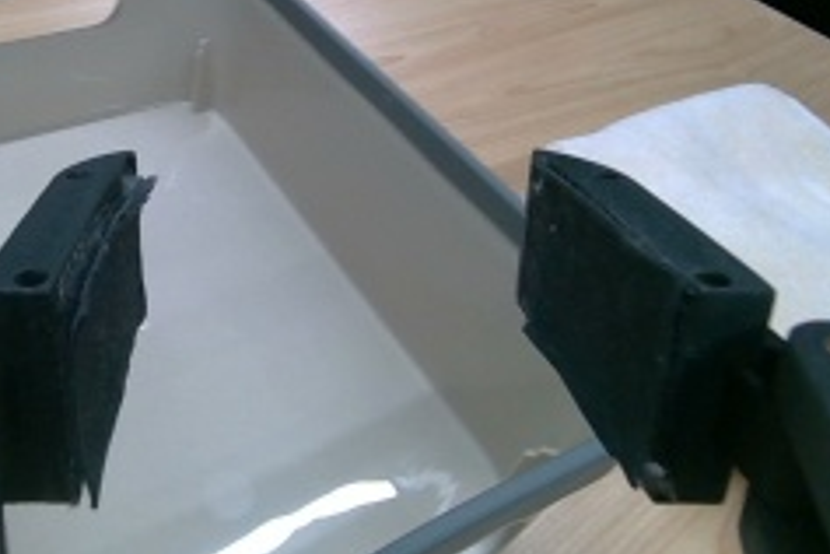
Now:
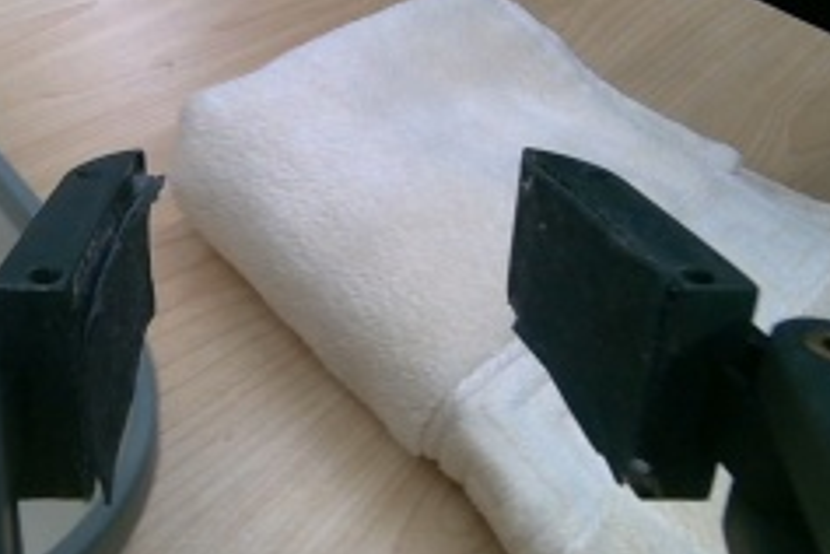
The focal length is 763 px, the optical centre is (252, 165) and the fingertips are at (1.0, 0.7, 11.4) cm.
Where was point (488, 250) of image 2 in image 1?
[823, 304]
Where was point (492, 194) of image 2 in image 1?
[820, 259]
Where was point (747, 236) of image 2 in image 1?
out of view
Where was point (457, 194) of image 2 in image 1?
[791, 255]
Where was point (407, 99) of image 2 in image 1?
[728, 175]
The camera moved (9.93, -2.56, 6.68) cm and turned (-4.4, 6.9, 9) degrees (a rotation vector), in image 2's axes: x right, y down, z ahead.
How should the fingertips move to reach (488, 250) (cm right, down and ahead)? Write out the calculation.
Same point in image 1: (823, 304)
Lens distortion: small
Without the rotation = (823, 304) rotated by (4.4, -6.9, -9) degrees = (697, 160)
Disparity in x = 697 - 488 = 209 px
Pixels from centre = 697 - 252 = 445 px
Depth = (focal length · move right - pixels from centre · move ahead) / disparity = (763 · 9.93 - 445 · 6.68) / 209 = (7576.59 - 2972.6) / 209 = 4603.99 / 209 = 22.0 cm
Right of the camera = (x - centre x) · depth / focal length = (488 - 252) · 22.0 / 763 = 6.8 cm
Down from the camera = (y - centre y) · depth / focal length = (250 - 165) · 22.0 / 763 = 2.5 cm
Offset = (right, down, depth) - fingertips = (6.8, 2.5, 22.0) - (1.0, 0.7, 11.4) = (5.8, 1.8, 10.6) cm
Between the fingers? no
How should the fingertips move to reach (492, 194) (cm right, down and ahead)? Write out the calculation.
Same point in image 1: (820, 259)
Lens distortion: small
Without the rotation = (820, 259) rotated by (4.4, -6.9, -9) degrees = (690, 119)
Disparity in x = 690 - 492 = 198 px
Pixels from centre = 690 - 252 = 438 px
Depth = (focal length · move right - pixels from centre · move ahead) / disparity = (763 · 9.93 - 438 · 6.68) / 198 = (7576.59 - 2925.84) / 198 = 4650.75 / 198 = 23.5 cm
Right of the camera = (x - centre x) · depth / focal length = (492 - 252) · 23.5 / 763 = 7.4 cm
Down from the camera = (y - centre y) · depth / focal length = (194 - 165) · 23.5 / 763 = 0.9 cm
Offset = (right, down, depth) - fingertips = (7.4, 0.9, 23.5) - (1.0, 0.7, 11.4) = (6.4, 0.2, 12.1) cm
Between the fingers? no
